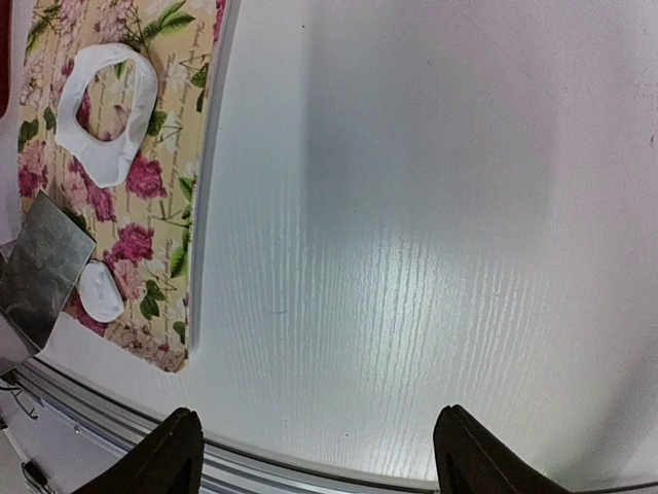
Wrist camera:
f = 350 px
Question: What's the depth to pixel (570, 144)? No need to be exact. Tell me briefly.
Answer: It's roughly 14 cm from the lens.

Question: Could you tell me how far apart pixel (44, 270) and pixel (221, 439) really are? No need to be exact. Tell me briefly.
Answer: It's about 21 cm.

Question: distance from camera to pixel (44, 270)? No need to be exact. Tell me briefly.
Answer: Roughly 24 cm.

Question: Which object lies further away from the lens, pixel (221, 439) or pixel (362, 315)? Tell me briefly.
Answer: The more distant is pixel (221, 439).

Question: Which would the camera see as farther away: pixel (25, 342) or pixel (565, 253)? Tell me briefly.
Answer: Pixel (25, 342).

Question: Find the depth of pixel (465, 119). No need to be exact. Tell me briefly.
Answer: It's roughly 15 cm from the lens.

